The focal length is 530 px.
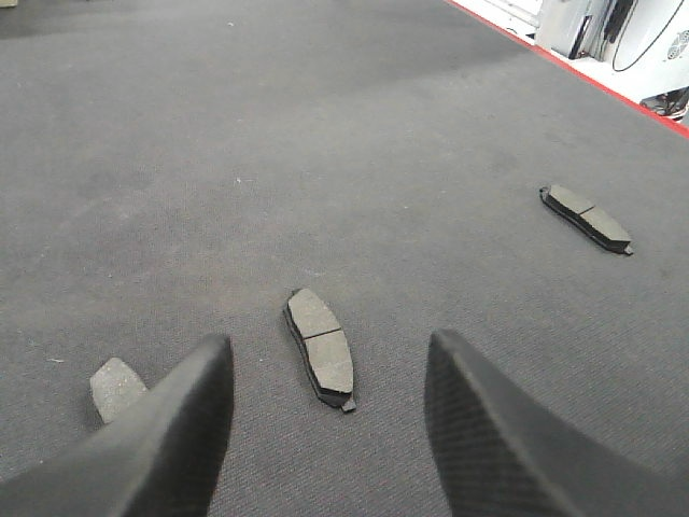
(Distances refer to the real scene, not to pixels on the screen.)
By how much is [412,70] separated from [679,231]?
427 millimetres

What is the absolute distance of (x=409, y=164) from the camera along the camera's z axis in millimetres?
623

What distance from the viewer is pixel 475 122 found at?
0.71 m

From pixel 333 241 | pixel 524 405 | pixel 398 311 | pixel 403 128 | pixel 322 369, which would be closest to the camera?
pixel 524 405

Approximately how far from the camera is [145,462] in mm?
74

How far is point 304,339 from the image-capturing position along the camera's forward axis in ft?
1.35

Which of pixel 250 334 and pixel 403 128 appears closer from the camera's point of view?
pixel 250 334

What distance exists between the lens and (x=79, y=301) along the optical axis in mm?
431

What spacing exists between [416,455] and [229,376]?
0.950 ft

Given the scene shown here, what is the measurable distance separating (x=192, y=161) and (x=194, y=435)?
52.2 cm

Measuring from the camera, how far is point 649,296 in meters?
0.50

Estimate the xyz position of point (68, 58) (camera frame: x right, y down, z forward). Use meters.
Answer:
(-0.356, -0.241, 0.727)

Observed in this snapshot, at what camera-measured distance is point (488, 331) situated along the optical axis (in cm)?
45.3

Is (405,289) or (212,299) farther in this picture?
(405,289)

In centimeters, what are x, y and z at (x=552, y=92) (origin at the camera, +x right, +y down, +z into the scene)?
(33.5, -21.7, 80.2)

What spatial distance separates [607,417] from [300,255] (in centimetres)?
28.1

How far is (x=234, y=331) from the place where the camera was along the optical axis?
42.5 centimetres

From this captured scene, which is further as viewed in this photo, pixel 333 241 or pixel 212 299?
pixel 333 241

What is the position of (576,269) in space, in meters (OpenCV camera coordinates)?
(0.240, 0.033, 0.520)

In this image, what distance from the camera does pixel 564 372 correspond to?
432 mm

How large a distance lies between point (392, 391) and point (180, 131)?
1.300ft

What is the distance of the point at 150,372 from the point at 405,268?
0.781ft

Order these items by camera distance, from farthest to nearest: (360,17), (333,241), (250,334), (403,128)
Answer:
(360,17) → (403,128) → (333,241) → (250,334)
